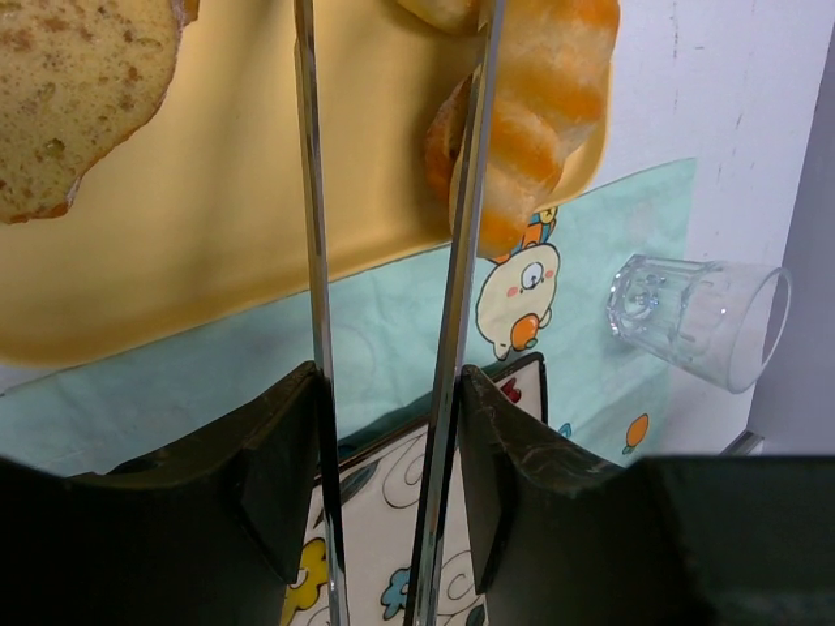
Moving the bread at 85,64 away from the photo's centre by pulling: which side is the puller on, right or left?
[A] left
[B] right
[A] left
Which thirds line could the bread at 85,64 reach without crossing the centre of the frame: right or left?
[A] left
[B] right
[A] left
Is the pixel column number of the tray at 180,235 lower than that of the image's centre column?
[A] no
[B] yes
[B] yes
